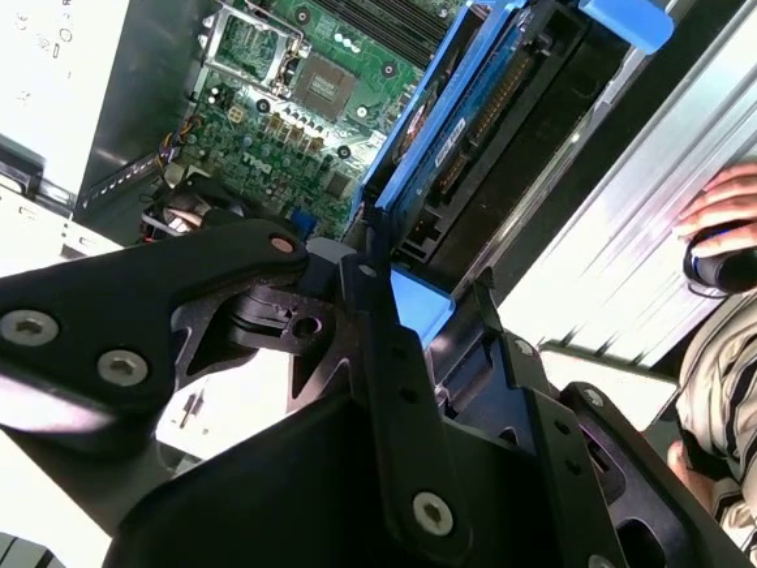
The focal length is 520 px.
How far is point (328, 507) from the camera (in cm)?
6.8
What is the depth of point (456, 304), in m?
0.144
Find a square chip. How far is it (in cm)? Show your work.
Position in the image: (323, 90)
Endpoints: (300, 75), (347, 100)
Span in pixels = √((347 - 300)² + (100 - 75)²) = 53 px
True span ≈ 4.1 cm
Depth = focal length × true span / span in pixels = 520 × 4.1 / 53 = 40.2 cm
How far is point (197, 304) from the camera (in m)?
0.087
